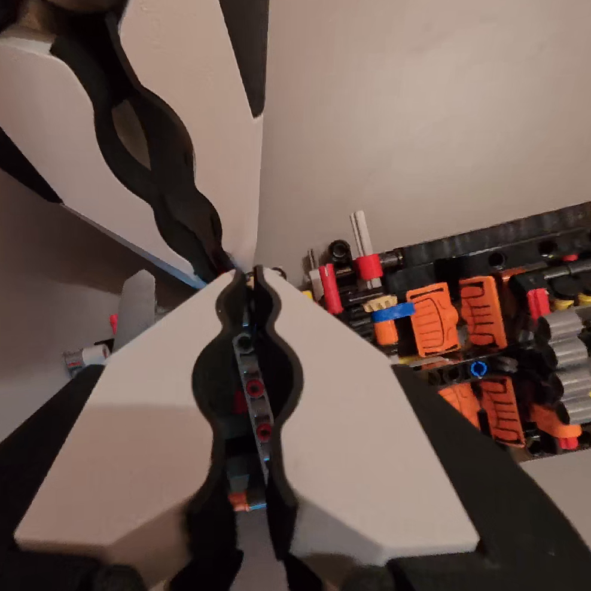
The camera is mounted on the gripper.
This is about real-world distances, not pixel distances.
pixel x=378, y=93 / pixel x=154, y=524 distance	18 cm
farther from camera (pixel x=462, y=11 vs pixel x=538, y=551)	Pixel x=462, y=11
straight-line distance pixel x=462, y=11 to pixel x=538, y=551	19 cm
